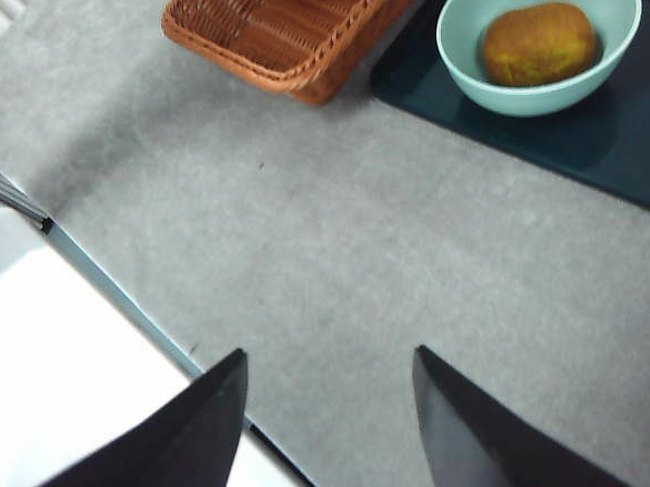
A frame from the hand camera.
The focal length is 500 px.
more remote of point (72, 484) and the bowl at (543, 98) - the bowl at (543, 98)
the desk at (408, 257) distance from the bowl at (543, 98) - 128 millimetres
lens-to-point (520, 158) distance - 344 millimetres
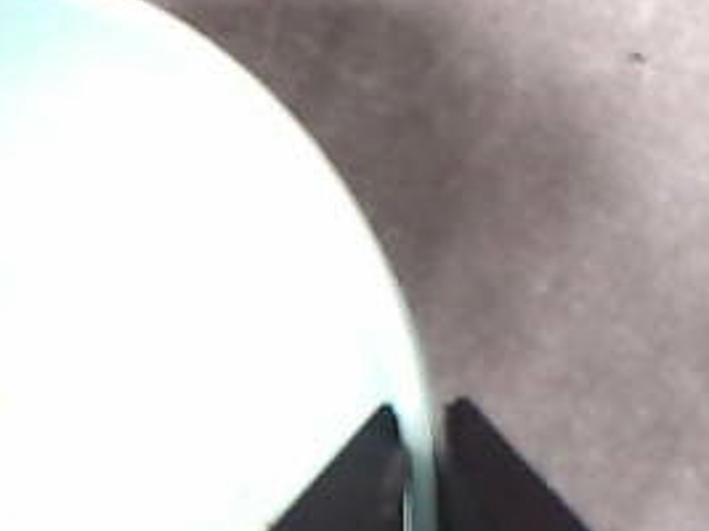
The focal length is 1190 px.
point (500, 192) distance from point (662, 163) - 24 millimetres
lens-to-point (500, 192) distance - 176 millimetres
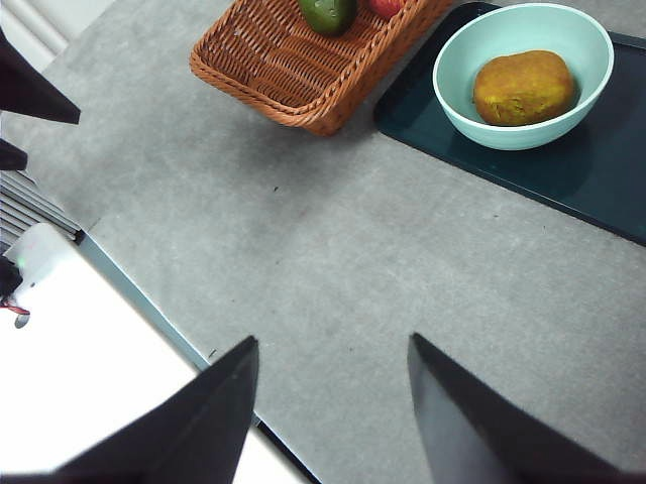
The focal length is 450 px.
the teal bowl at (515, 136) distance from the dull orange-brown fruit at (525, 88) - 43 millimetres
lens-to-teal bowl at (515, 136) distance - 313 millimetres
